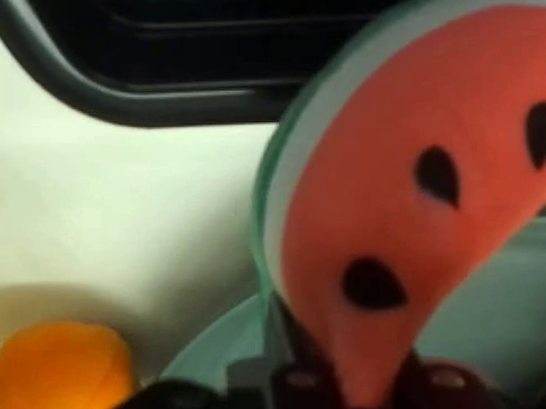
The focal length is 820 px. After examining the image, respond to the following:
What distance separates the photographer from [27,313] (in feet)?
0.943

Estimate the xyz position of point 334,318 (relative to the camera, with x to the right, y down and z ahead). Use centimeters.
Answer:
(1.0, 1.9, 13.9)

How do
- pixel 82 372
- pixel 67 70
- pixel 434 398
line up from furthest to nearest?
pixel 82 372, pixel 67 70, pixel 434 398

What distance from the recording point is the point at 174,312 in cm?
29.0

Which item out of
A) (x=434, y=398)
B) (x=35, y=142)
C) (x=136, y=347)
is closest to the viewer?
(x=434, y=398)

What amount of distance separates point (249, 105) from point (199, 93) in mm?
13

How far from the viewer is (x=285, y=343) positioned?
0.472ft

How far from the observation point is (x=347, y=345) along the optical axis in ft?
0.456

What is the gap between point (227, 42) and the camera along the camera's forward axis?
0.696 ft

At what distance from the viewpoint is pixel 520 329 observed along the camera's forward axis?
0.973ft

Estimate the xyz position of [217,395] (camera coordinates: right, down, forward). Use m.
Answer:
(-0.009, 0.029, 0.124)

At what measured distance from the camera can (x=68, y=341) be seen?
0.274 metres

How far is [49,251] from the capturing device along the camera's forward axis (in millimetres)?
270

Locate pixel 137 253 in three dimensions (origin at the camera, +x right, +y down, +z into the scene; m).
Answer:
(-0.046, 0.017, 0.273)

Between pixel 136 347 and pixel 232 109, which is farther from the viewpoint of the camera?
pixel 136 347

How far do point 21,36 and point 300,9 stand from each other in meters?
0.072

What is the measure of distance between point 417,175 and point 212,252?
0.494 ft

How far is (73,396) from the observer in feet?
0.878

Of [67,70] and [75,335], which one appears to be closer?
[67,70]

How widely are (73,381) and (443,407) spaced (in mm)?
175

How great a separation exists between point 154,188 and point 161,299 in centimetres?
4.9
